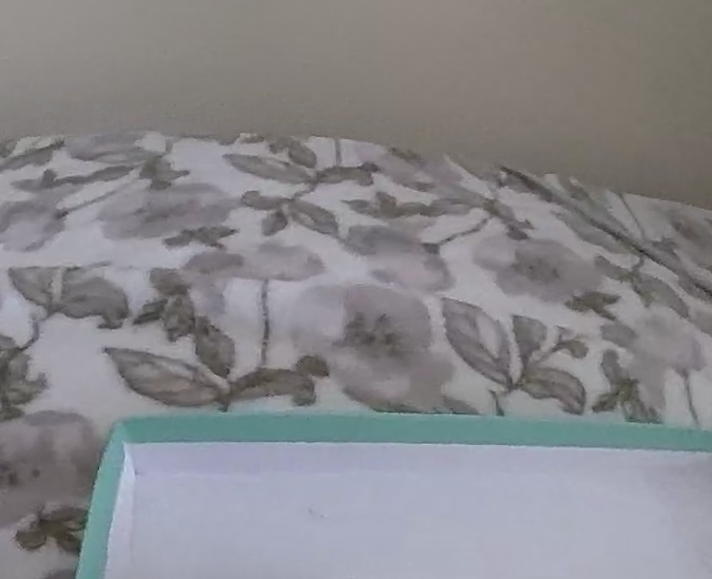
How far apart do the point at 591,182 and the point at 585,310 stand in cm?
16.5

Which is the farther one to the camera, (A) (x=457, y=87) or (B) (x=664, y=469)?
(A) (x=457, y=87)

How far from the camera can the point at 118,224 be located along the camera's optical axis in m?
0.351

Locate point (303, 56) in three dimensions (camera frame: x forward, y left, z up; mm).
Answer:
(450, 32, 172)

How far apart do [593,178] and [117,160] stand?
0.356 m

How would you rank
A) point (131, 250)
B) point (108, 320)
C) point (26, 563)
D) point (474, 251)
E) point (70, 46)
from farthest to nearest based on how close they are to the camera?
point (70, 46), point (474, 251), point (131, 250), point (108, 320), point (26, 563)

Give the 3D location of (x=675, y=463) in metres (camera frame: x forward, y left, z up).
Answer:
(0.254, -0.142, -0.066)

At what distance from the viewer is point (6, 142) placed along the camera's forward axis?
432 millimetres

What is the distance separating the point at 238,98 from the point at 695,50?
0.353 meters

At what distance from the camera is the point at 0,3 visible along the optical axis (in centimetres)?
40.3

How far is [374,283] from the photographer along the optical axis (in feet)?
1.080

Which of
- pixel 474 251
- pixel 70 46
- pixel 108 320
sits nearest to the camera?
pixel 108 320

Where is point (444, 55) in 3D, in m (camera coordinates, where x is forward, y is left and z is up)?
(0.455, -0.067, 0.176)

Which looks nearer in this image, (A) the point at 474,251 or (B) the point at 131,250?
(B) the point at 131,250

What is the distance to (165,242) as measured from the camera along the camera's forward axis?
1.117 feet

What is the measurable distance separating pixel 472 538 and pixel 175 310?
165 millimetres

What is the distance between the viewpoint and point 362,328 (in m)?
0.295

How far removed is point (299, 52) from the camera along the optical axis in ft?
1.473

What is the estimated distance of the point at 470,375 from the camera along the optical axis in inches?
11.42

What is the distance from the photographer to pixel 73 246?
0.333 m

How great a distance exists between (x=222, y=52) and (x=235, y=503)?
34.1 cm

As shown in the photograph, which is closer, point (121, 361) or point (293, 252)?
point (121, 361)

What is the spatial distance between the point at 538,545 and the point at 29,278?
0.840 feet
